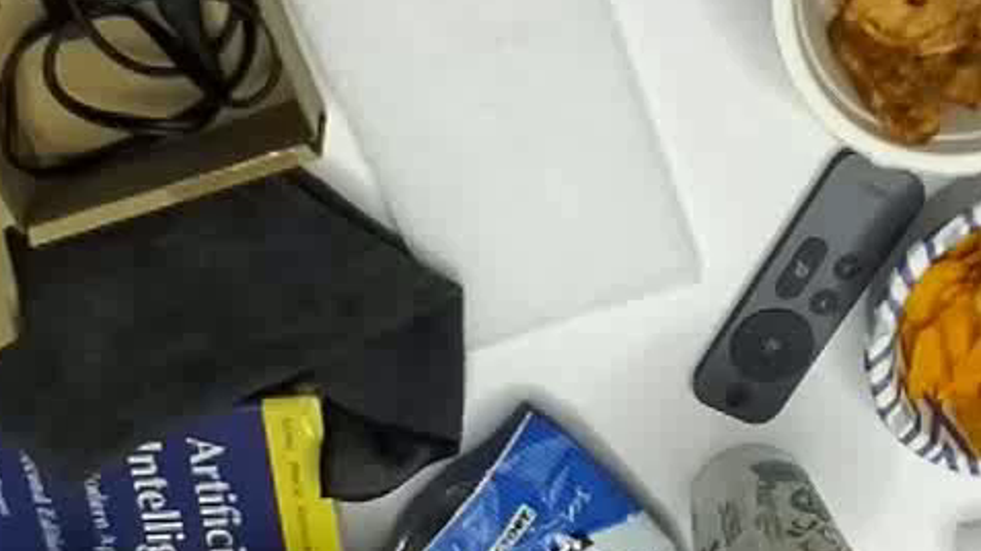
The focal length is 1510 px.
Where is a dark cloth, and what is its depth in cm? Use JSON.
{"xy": [241, 297], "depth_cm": 60.6}
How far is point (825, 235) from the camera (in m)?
0.659
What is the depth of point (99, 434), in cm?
60.1
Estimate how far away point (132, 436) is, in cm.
60.2
